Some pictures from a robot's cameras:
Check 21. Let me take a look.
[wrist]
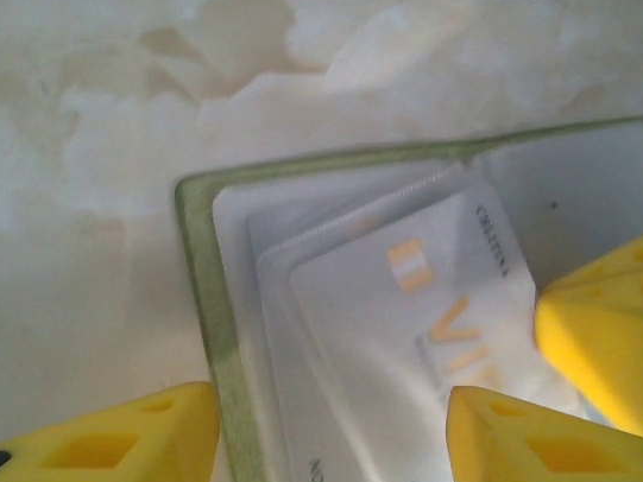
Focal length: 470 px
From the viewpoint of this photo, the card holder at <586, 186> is fourteen centimetres away.
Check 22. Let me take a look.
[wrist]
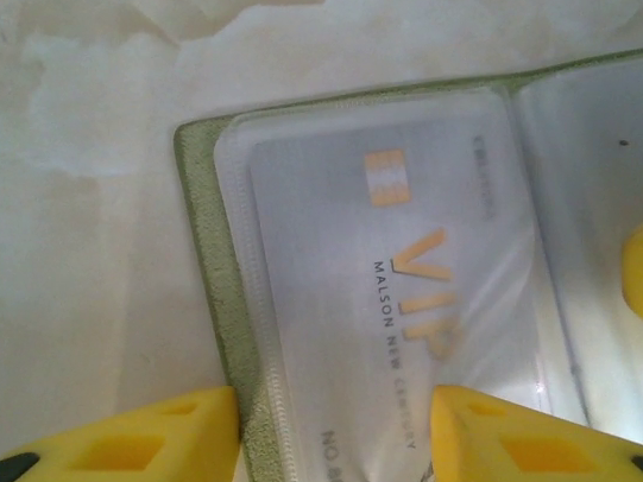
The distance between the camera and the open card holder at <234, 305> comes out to ten centimetres.
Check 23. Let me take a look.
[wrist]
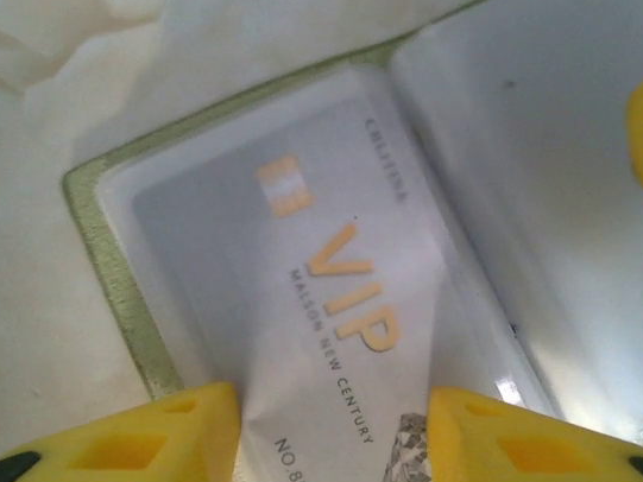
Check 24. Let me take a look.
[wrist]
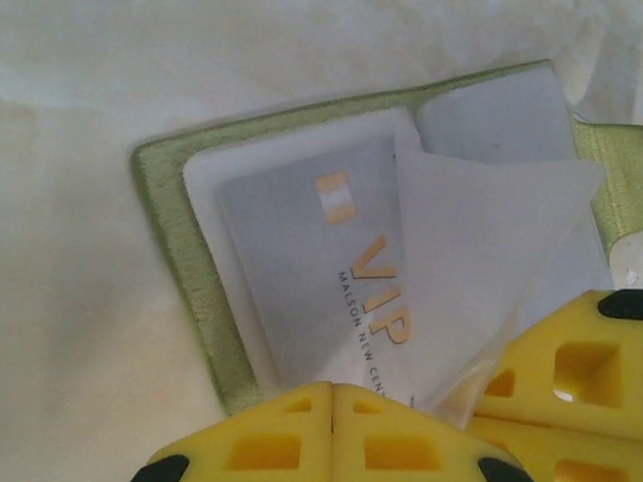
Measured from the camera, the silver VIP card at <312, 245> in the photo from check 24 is eleven centimetres away.
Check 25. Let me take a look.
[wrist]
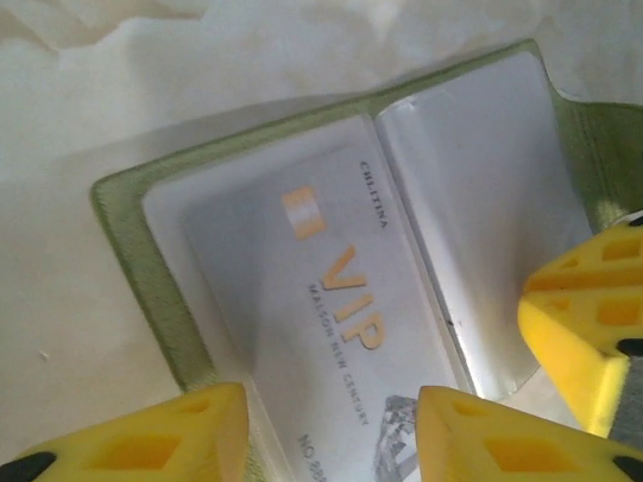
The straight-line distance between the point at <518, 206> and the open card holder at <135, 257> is twelve centimetres.
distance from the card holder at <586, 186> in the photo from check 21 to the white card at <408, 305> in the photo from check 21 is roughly eight centimetres
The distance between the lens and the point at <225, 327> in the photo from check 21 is eleven centimetres.
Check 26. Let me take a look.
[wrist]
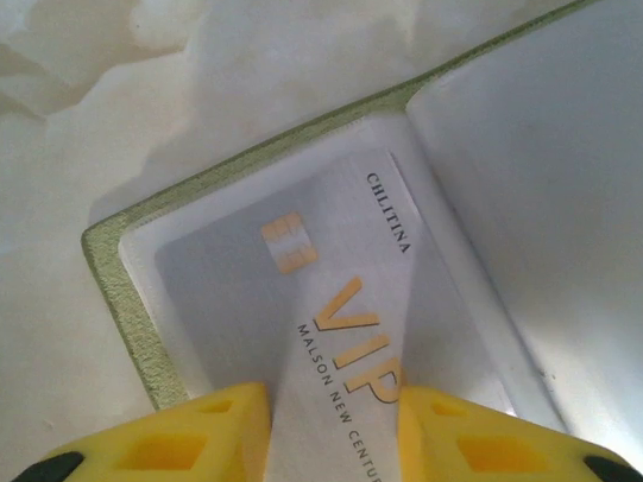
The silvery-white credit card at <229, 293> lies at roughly ten centimetres from the camera.
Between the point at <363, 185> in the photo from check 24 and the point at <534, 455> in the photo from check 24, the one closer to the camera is the point at <534, 455> in the photo from check 24.
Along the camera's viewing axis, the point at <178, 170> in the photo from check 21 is eleven centimetres out.
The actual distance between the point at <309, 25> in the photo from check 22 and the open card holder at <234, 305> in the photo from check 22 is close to six centimetres.
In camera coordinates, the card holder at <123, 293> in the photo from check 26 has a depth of ten centimetres.
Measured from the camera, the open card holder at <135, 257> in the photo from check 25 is eleven centimetres away.
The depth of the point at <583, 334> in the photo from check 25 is eleven centimetres.
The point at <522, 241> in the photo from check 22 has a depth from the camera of ten centimetres.
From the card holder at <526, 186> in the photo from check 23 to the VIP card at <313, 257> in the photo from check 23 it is five centimetres.
